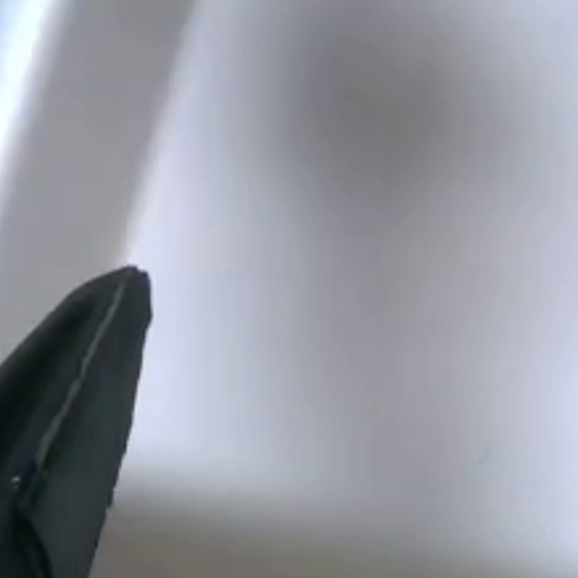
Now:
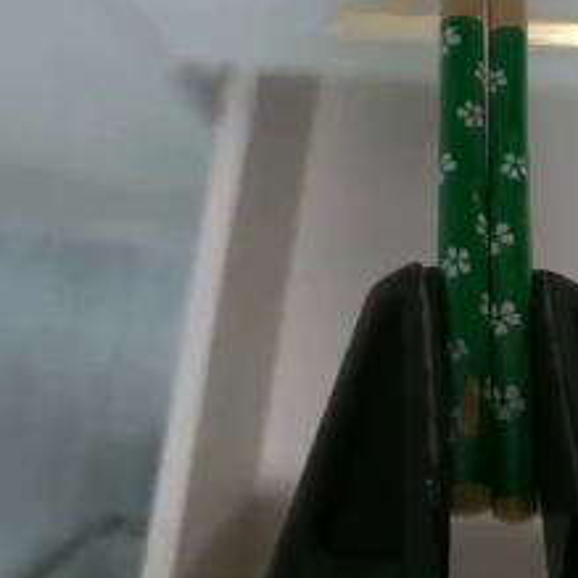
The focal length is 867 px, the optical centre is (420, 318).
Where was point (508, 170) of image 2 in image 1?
moved
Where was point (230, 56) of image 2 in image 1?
out of view
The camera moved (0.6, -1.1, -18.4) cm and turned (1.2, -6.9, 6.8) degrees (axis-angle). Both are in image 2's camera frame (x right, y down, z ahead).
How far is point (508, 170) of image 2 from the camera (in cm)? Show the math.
In image 1: it moved, so can't triangulate
Depth by eye ≈ 13.7 cm
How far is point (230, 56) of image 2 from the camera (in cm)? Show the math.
In image 1: out of view, so can't triangulate
Depth by eye ≈ 43.5 cm
